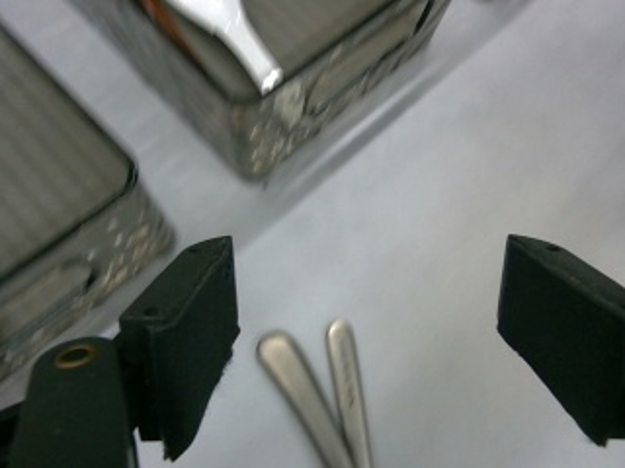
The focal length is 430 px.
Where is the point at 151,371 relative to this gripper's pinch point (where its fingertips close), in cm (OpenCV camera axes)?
(-4.1, 1.4, -4.5)

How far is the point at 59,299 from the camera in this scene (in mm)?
172

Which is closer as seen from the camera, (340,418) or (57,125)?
(340,418)

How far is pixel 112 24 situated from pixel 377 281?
0.578ft

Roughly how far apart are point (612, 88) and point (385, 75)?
0.154 metres

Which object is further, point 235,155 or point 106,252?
point 235,155

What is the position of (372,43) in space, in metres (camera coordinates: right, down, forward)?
(0.027, -0.087, 0.192)

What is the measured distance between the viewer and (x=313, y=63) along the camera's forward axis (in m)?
0.157

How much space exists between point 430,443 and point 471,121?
178 mm

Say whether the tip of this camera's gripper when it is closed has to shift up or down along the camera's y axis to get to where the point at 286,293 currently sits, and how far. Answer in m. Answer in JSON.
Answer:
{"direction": "down", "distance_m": 0.022}

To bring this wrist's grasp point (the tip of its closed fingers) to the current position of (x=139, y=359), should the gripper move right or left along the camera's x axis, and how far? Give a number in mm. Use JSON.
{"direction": "left", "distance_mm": 43}

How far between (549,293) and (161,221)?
5.83 inches

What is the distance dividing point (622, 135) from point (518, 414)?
0.607 ft

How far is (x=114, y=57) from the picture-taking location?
0.768 ft

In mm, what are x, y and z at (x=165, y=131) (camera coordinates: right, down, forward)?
(-77, -54, 226)

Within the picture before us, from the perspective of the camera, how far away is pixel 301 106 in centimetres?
18.4

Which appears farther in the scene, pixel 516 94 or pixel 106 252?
pixel 516 94

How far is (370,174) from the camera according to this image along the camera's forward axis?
231 mm

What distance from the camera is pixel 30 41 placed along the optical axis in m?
0.231

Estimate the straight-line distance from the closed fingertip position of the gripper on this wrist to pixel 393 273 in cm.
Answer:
10.9

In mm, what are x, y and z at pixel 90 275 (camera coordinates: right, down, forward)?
(-85, 16, 166)

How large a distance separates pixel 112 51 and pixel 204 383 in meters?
0.218

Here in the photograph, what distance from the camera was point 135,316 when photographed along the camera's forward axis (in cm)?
6.9

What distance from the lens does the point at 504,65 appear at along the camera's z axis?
0.850ft

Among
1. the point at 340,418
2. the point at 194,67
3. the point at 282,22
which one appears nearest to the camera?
the point at 194,67

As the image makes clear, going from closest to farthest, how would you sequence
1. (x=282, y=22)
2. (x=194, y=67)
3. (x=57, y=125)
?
(x=194, y=67), (x=57, y=125), (x=282, y=22)

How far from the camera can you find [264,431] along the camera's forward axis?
192 millimetres
